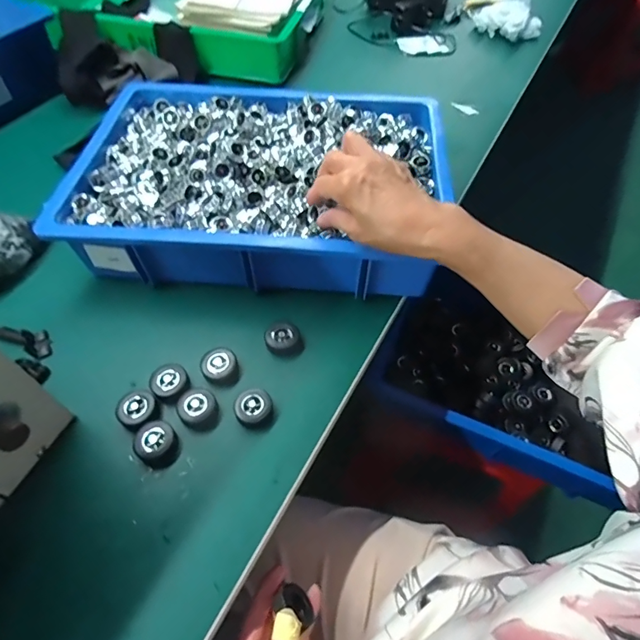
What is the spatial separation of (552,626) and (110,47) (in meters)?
0.937

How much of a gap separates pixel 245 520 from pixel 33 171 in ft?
2.320

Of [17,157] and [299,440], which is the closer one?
[299,440]

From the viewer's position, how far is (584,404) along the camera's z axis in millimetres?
389

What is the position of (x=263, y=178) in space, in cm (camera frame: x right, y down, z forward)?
(-6.6, -16.7, 49.9)

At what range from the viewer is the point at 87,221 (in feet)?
1.489

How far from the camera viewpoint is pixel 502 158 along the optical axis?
1739mm

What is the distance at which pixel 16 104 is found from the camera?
0.709m

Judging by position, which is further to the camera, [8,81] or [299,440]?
[8,81]

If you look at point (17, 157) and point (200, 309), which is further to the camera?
point (17, 157)

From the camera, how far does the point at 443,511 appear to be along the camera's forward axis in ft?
3.285

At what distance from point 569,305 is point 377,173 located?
0.679ft

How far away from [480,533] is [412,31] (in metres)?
1.109

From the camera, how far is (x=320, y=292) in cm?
50.3

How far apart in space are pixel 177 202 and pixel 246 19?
19.60 inches

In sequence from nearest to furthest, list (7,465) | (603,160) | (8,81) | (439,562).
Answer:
1. (7,465)
2. (439,562)
3. (8,81)
4. (603,160)

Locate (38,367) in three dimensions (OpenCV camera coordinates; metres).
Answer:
(-0.297, 0.050, 0.447)

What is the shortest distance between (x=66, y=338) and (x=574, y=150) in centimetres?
203.7

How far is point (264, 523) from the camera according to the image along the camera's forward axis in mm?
370

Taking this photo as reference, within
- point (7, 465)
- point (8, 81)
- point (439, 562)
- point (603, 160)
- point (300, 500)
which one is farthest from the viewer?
point (603, 160)

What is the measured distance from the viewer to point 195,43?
74.9cm

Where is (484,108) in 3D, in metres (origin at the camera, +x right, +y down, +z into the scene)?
(0.286, -0.368, 0.736)

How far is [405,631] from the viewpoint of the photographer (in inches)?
14.53
